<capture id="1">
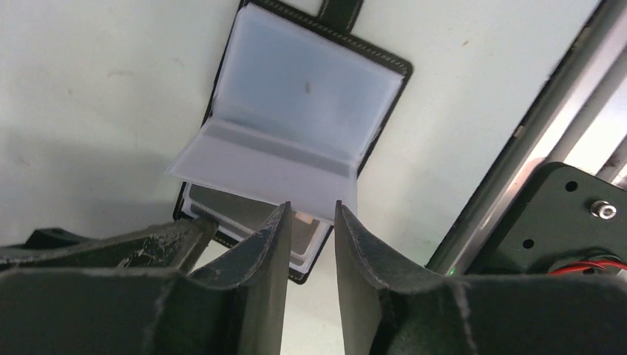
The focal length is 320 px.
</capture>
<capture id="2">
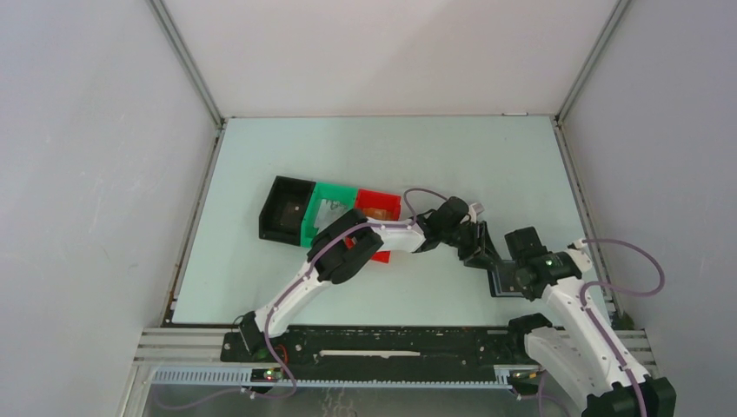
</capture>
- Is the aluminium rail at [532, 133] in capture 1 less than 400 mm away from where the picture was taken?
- Yes
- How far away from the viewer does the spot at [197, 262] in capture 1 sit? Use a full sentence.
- The spot at [197, 262] in capture 1 is at a depth of 234 mm.
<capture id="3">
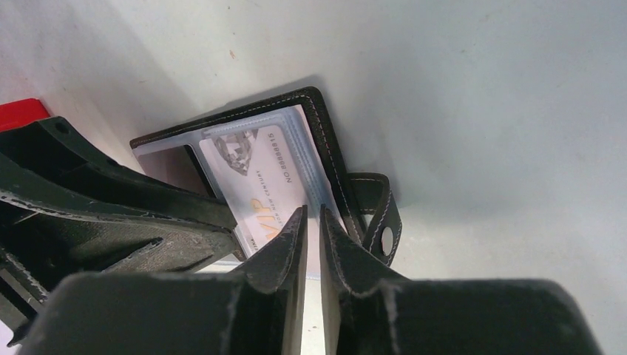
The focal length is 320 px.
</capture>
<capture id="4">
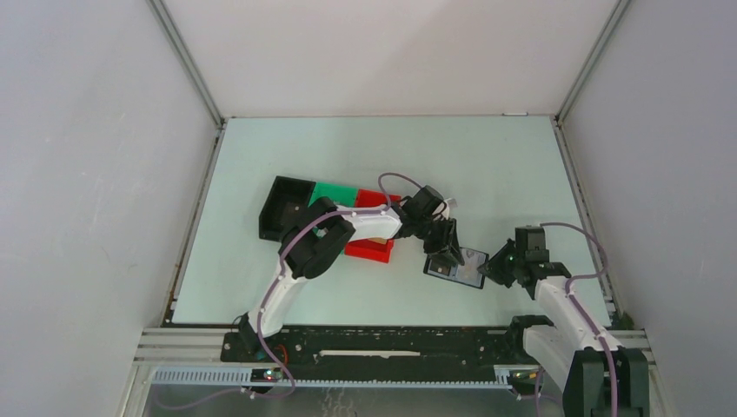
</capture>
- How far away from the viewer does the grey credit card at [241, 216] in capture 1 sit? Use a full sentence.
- The depth of the grey credit card at [241, 216] in capture 1 is 216 mm.
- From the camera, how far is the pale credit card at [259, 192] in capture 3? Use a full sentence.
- Along the camera's viewing axis, the pale credit card at [259, 192] in capture 3 is 166 mm out.
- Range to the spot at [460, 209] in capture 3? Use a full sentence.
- In camera coordinates, the spot at [460, 209] in capture 3 has a depth of 127 mm.
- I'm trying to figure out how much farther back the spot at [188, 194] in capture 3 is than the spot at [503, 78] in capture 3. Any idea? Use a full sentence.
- With the spot at [503, 78] in capture 3 set to zero depth, the spot at [188, 194] in capture 3 sits at 80 mm.
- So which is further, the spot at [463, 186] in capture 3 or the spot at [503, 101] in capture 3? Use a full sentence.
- Ranking the spot at [463, 186] in capture 3 and the spot at [503, 101] in capture 3 by depth, the farther comes out as the spot at [463, 186] in capture 3.
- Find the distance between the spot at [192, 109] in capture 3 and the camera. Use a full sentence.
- The estimated depth of the spot at [192, 109] in capture 3 from the camera is 178 mm.
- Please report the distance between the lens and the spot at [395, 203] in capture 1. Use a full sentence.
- The camera's distance to the spot at [395, 203] in capture 1 comes out to 206 mm.
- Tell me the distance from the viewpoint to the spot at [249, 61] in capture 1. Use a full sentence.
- By my estimate, the spot at [249, 61] in capture 1 is 192 mm from the camera.
